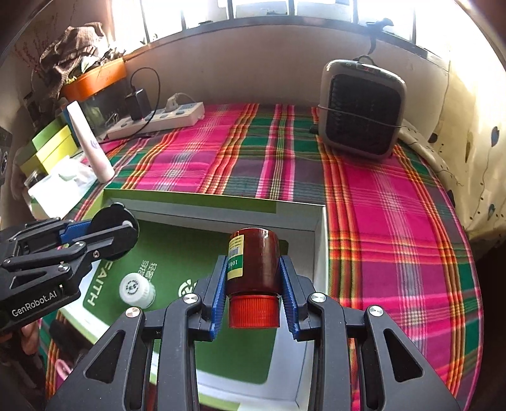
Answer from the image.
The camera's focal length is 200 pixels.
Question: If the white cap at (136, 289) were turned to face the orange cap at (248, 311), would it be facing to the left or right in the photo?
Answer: right

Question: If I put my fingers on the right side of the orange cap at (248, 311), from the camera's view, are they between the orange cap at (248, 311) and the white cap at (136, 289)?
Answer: no

